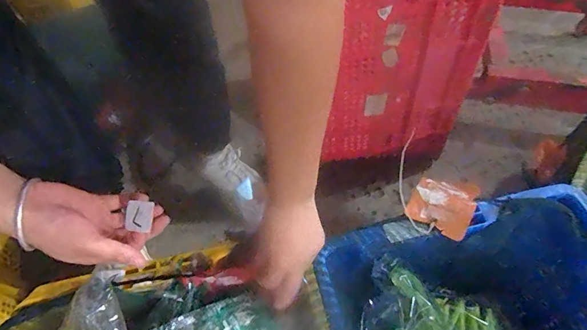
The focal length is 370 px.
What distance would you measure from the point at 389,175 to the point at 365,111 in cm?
19.0

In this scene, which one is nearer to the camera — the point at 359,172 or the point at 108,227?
the point at 108,227

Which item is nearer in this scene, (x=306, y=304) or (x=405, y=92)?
(x=306, y=304)

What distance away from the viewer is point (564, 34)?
3.703 feet

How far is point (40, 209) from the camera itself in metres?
0.31

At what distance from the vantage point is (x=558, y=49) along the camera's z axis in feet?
3.62

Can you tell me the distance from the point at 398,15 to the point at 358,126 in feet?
0.88

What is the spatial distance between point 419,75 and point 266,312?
0.48 metres

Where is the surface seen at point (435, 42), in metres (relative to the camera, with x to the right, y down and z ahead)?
(0.234, -0.201, 0.600)

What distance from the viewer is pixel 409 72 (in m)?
0.65

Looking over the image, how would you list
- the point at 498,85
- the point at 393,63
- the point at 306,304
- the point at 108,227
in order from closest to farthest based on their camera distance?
the point at 108,227
the point at 306,304
the point at 393,63
the point at 498,85

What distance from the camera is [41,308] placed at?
1.419ft

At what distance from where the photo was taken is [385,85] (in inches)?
26.66

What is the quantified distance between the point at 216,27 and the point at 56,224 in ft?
0.71

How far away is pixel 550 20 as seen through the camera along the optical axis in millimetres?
1128

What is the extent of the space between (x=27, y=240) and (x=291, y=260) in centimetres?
23.9

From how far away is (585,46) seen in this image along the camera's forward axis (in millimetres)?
1094

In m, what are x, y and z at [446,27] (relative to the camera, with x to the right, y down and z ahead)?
(0.240, -0.216, 0.572)

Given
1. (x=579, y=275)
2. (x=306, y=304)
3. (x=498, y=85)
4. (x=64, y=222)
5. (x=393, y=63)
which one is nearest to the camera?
(x=64, y=222)

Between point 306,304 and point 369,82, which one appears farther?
point 369,82

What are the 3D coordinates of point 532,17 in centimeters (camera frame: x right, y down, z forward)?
(76.6, -47.1, 117.1)

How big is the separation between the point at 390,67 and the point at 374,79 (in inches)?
1.41

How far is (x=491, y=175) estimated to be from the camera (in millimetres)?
891
